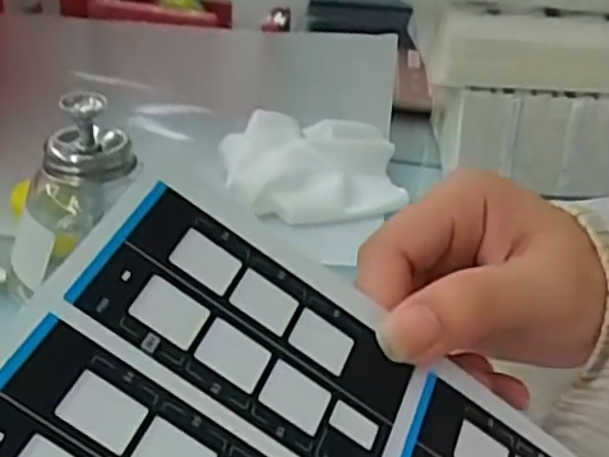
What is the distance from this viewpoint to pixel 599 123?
0.454 metres

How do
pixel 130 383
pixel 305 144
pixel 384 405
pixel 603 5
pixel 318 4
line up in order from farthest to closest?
pixel 318 4, pixel 305 144, pixel 603 5, pixel 384 405, pixel 130 383

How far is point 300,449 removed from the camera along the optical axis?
19.2 cm

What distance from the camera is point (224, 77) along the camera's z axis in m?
0.510

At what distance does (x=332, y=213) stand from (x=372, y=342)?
0.229 meters

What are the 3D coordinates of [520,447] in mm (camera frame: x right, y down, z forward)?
(64, 65, 224)

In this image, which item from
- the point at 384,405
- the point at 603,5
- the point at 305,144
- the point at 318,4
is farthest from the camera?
the point at 318,4

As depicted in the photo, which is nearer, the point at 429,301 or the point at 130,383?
the point at 130,383

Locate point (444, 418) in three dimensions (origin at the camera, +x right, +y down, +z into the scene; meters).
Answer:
(0.040, 0.055, 0.218)

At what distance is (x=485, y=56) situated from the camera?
1.425 ft

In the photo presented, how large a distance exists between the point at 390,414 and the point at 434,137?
0.370 m

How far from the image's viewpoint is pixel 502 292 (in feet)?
0.719

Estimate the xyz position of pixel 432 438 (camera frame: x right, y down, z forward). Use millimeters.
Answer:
(36, 59, 212)

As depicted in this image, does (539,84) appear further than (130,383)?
Yes

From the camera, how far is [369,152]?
19.39 inches

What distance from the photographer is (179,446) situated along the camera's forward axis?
7.12 inches

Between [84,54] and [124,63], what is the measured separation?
0.090 feet

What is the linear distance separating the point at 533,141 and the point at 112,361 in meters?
0.341

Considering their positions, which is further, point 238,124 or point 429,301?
point 238,124

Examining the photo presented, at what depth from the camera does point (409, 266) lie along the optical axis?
0.235 meters

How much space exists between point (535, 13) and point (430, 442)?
30.4 cm

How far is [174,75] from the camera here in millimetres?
518

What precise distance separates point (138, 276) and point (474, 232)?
0.108 metres
